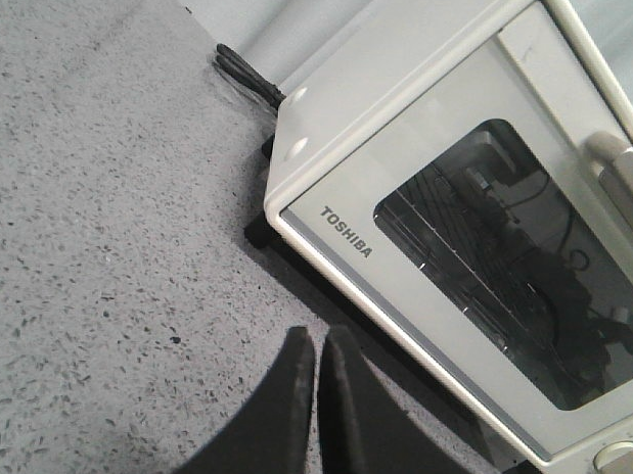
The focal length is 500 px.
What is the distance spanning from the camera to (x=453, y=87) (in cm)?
24.3

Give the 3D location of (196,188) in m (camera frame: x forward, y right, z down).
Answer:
(0.303, -0.072, -0.029)

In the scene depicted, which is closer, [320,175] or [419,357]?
[320,175]

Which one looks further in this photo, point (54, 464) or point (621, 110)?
point (621, 110)

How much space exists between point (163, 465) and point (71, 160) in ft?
0.46

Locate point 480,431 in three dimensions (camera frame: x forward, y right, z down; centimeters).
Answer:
(38.3, 12.2, 14.5)

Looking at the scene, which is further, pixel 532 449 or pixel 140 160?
pixel 532 449

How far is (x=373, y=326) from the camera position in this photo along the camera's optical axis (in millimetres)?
342

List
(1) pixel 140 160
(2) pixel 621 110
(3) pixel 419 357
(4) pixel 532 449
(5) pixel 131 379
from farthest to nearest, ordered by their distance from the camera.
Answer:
(4) pixel 532 449 → (3) pixel 419 357 → (1) pixel 140 160 → (2) pixel 621 110 → (5) pixel 131 379

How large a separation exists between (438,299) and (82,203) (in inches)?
8.09

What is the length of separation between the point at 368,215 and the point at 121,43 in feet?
0.73

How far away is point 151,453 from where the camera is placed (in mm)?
167

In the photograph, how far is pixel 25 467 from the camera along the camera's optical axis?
13.6 cm

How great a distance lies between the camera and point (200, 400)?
0.20m

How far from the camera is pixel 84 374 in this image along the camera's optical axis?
16.6cm

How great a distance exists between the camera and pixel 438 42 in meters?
0.25

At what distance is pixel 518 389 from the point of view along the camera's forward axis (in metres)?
0.35

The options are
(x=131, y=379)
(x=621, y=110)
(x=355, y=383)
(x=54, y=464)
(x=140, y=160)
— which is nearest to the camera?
(x=355, y=383)

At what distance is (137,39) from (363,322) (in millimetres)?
273

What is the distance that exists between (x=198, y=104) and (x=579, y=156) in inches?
10.70

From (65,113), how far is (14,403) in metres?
0.16

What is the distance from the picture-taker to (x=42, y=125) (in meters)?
0.23

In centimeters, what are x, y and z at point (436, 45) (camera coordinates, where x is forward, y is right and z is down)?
(25.0, 6.0, -9.6)
